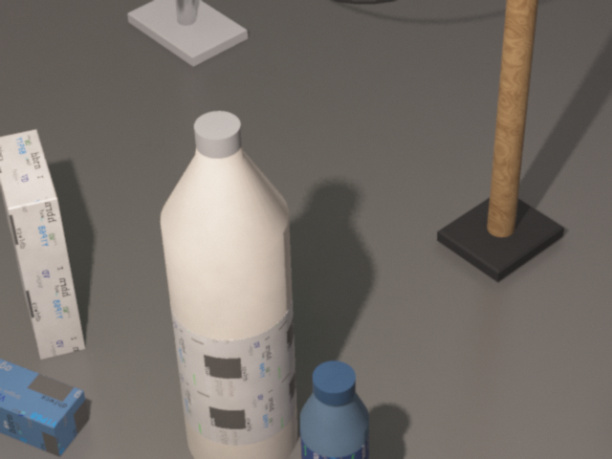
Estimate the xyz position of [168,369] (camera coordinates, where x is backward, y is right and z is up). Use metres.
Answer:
(-1.180, -0.114, -0.117)

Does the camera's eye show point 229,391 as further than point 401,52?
No

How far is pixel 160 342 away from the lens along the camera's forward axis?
120.3 cm

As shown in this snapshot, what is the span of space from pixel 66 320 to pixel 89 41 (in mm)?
462

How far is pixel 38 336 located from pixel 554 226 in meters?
0.466

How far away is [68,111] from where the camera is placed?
4.744ft

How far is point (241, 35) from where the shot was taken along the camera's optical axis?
152.2cm

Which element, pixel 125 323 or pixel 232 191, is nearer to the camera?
pixel 232 191

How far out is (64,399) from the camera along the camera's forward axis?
3.644 ft

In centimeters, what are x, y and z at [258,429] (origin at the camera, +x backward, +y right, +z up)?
(-106.1, -3.5, -15.0)

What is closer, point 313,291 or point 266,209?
point 266,209

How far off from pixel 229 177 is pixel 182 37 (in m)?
0.616

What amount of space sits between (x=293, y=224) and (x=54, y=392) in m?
0.300

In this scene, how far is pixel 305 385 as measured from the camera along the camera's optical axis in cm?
116.4

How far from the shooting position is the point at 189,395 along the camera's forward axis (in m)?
1.054

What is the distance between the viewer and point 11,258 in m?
1.285

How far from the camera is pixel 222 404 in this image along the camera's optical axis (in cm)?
103.7

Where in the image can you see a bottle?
(335, 416)
